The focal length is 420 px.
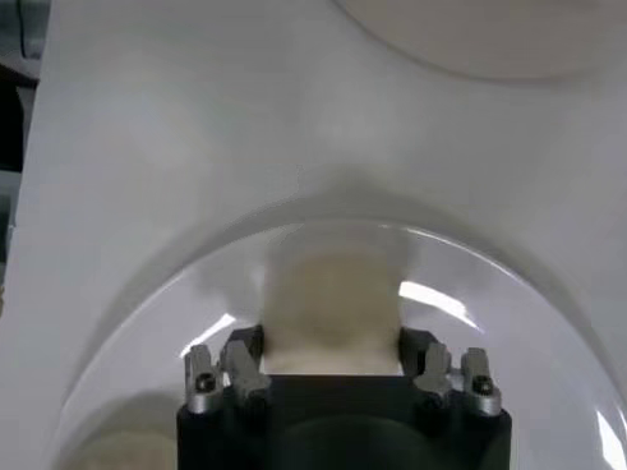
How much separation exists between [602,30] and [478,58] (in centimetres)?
8.4

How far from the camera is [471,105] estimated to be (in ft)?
0.879

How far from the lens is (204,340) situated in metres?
0.229

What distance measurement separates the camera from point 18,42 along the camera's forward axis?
0.832m

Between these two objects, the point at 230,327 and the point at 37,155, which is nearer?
the point at 230,327

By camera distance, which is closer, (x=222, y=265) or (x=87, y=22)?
(x=222, y=265)

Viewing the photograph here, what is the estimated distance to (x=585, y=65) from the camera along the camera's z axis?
0.272 metres

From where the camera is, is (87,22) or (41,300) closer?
(41,300)

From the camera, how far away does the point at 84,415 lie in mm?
215

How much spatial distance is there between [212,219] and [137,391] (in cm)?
10.4

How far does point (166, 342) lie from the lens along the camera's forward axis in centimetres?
22.5

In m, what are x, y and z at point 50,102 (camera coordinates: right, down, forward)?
(-0.164, -0.082, 0.257)

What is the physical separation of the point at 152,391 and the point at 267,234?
105mm

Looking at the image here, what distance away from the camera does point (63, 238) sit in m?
0.247

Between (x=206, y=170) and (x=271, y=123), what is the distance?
0.164 feet

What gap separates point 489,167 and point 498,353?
113 mm

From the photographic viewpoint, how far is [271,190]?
25.6 centimetres

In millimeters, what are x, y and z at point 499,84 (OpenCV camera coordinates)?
(120, -97, 270)

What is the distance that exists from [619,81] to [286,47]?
219 millimetres

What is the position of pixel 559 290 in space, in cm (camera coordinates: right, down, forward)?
(15.2, 3.4, 25.7)

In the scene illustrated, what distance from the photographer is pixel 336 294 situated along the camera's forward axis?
0.708ft
